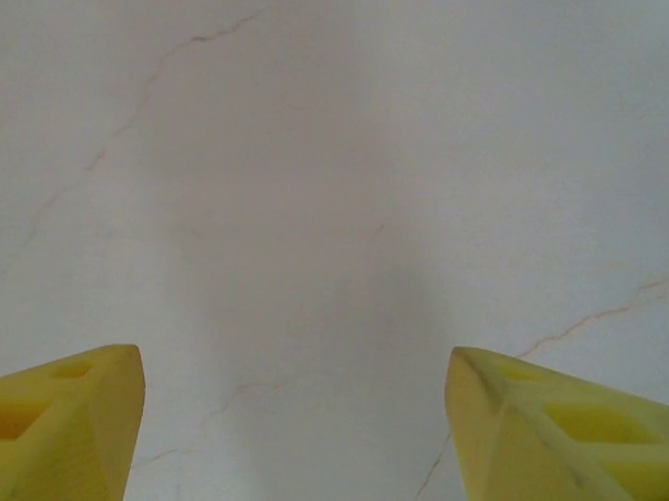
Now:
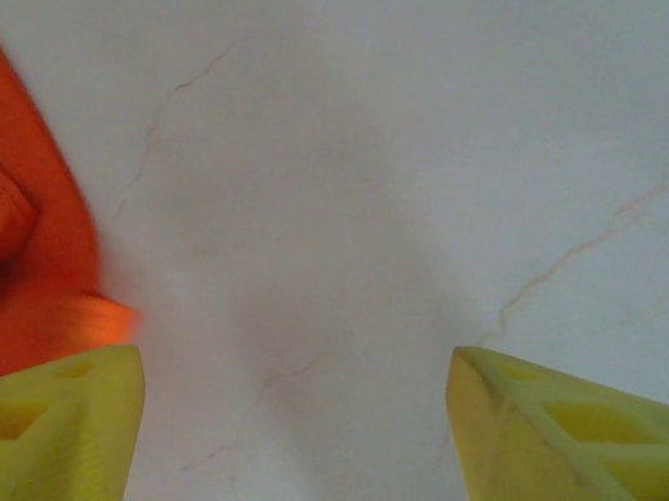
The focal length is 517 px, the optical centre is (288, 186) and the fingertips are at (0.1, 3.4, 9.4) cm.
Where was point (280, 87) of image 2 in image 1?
[310, 68]
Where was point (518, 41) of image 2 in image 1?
[578, 86]
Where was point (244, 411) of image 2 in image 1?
[205, 415]
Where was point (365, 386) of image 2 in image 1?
[349, 408]
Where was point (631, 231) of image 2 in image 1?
[653, 307]
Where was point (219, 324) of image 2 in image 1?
[192, 316]
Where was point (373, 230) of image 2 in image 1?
[386, 245]
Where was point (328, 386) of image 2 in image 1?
[308, 402]
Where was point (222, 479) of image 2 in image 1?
[166, 484]
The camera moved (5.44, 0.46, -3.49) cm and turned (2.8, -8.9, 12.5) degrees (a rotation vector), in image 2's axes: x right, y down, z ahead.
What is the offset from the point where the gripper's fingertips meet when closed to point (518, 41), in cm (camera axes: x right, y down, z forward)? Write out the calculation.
Match in image 1: (578, 86)
Lens distortion: small
With the camera's turn undone = (578, 86) rotated by (-2.8, 8.9, -12.5) degrees = (660, 28)
Shift in x = 660 - 518 = 142 px
Pixels from centre = 660 - 288 = 372 px
Depth = (focal length · move right - pixels from centre · move ahead) / shift = (517 · 5.44 - 372 · (-3.49)) / 142 = (2812.48 - (-1298.28)) / 142 = 4110.76 / 142 = 28.9 cm
Right of the camera ≈ 13.0 cm
Down from the camera ≈ -8.2 cm
From the fingertips = (right, down, depth) - fingertips = (13.0, -8.2, 28.9) - (0.1, 3.4, 9.4) = (12.9, -11.6, 19.5) cm
Between the fingers? no
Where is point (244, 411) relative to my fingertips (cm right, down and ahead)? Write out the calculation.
Match in image 1: (205, 415)
Lens distortion: small
With the camera's turn undone = (205, 415) rotated by (-2.8, 8.9, -12.5) degrees = (339, 449)
Shift in x = 339 - 244 = 95 px
Pixels from centre = 339 - 288 = 51 px
Depth = (focal length · move right - pixels from centre · move ahead) / shift = (517 · 5.44 - 51 · (-3.49)) / 95 = (2812.48 - (-177.99)) / 95 = 2990.47 / 95 = 31.5 cm
Right of the camera = (x - centre x) · depth / focal length = (244 - 288) · 31.5 / 517 = -2.7 cm
Down from the camera = (y - centre y) · depth / focal length = (411 - 186) · 31.5 / 517 = 13.7 cm
From the fingertips = (right, down, depth) - fingertips = (-2.7, 13.7, 31.5) - (0.1, 3.4, 9.4) = (-2.8, 10.3, 22.1) cm
Between the fingers? no
